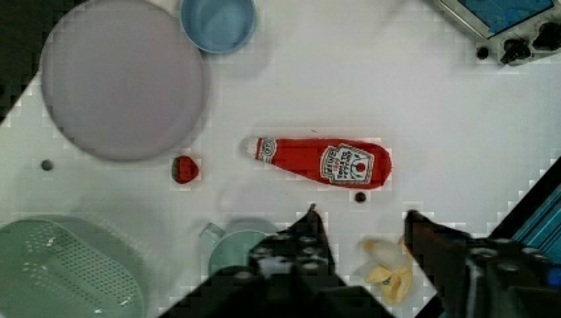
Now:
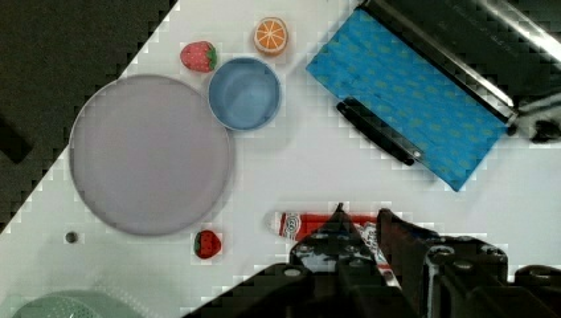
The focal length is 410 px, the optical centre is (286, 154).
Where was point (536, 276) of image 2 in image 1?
on the gripper
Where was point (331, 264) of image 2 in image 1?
on the gripper
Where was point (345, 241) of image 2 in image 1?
on the gripper
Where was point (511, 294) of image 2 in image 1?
on the gripper
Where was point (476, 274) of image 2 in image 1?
on the gripper
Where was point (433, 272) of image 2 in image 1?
on the gripper
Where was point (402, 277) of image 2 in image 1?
on the gripper
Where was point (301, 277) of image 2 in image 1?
on the gripper
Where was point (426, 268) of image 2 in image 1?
on the gripper
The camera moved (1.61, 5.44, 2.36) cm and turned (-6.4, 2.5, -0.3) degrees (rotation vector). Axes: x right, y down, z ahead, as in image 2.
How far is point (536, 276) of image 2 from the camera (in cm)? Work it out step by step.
Match in image 1: it moves with the camera, so can't triangulate
Estimated depth ~ 10.6 cm
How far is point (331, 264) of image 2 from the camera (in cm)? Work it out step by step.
Match in image 1: it moves with the camera, so can't triangulate
Estimated depth ~ 11.7 cm
